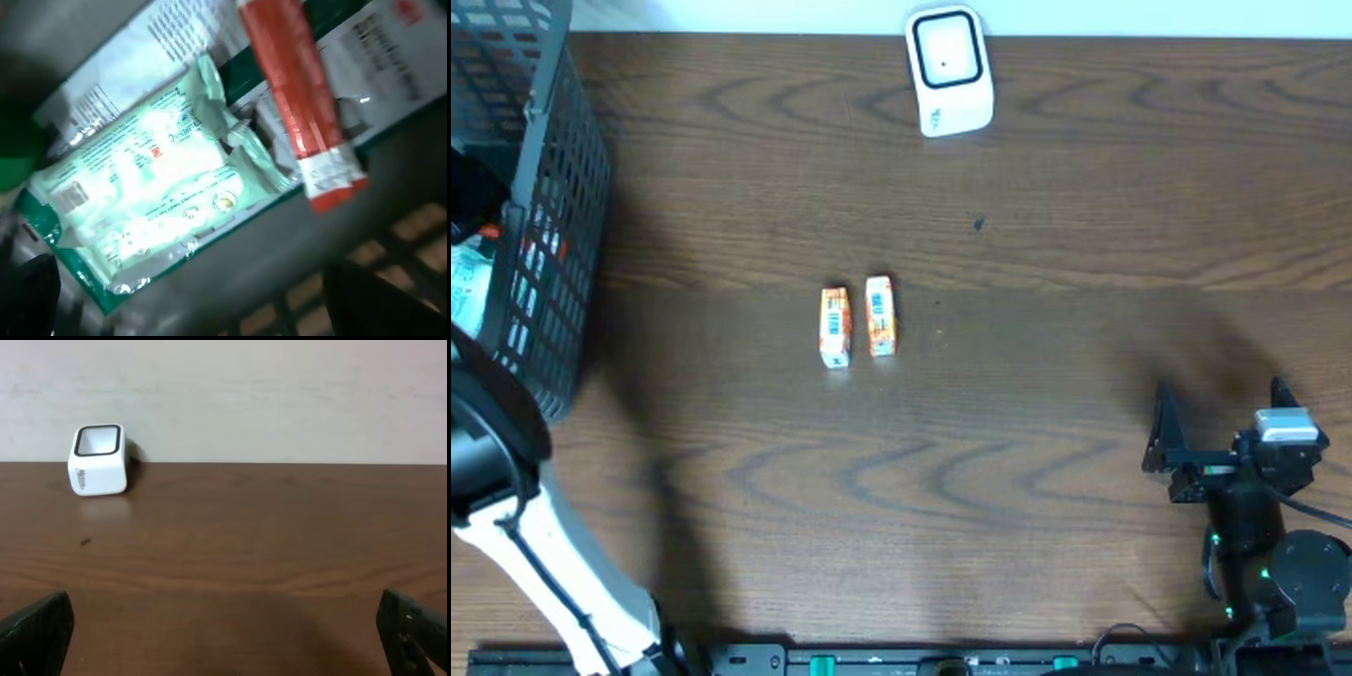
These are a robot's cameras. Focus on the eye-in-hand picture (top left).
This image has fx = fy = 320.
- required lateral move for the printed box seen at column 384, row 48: right
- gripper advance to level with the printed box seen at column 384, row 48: 9.7 cm
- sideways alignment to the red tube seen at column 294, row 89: 5.5 cm to the right
